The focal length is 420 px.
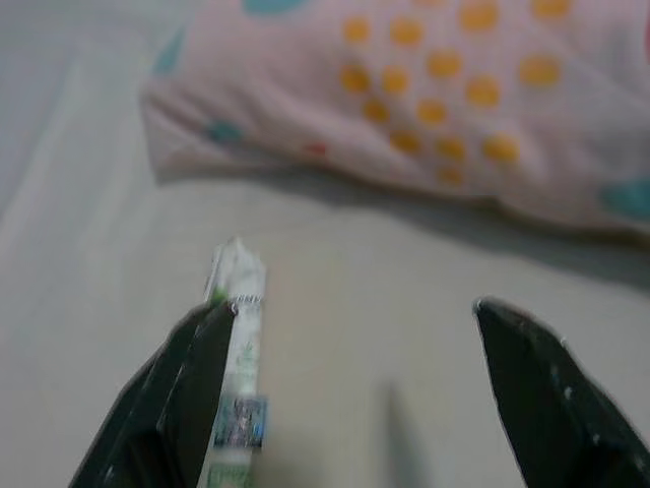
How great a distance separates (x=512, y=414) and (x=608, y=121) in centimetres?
13.8

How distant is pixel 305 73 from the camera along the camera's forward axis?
227 mm

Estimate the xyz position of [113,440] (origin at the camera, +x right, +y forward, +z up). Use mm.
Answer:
(-32, 63, -31)

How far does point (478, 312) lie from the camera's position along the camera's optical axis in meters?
0.11

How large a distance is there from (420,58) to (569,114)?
7.1 centimetres

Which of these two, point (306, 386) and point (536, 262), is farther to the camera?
point (536, 262)

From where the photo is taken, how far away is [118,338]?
25.2cm

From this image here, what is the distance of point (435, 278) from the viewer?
0.24 m

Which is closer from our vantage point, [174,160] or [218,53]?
[218,53]

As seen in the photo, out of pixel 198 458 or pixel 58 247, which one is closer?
pixel 198 458

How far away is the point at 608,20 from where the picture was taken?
6.42 inches

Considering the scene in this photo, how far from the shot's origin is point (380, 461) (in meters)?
0.19

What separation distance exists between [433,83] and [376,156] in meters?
0.05

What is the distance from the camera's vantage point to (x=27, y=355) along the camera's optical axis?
0.26m

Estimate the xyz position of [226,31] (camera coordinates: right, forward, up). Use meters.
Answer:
(-0.060, 0.257, 0.128)

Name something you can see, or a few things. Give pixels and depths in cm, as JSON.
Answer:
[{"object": "small green-and-white wrapper", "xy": [236, 361], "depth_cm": 22.0}]

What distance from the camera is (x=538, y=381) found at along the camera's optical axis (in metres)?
0.08

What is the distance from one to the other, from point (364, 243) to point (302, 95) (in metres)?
0.10
